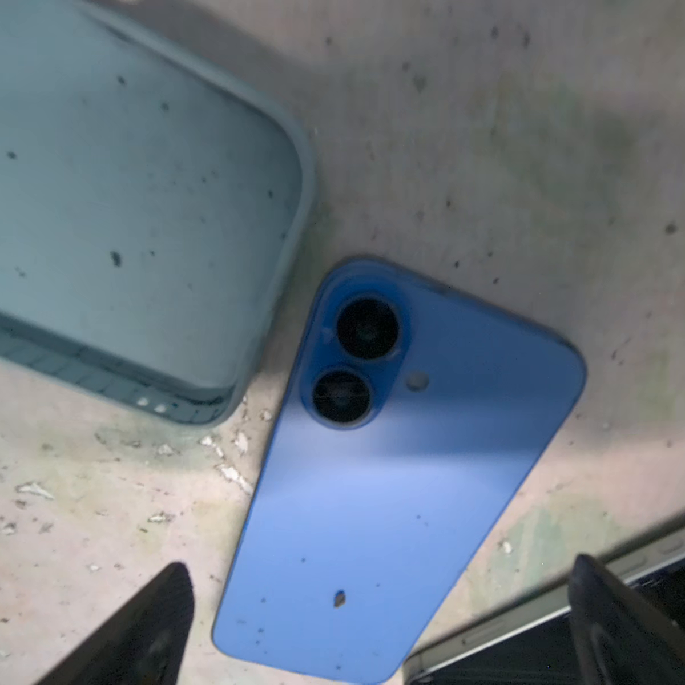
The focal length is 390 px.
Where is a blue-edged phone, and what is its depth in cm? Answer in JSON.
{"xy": [431, 391], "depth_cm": 9.8}
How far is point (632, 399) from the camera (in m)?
0.11
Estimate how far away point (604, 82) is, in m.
0.08
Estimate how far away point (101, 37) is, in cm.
7.4
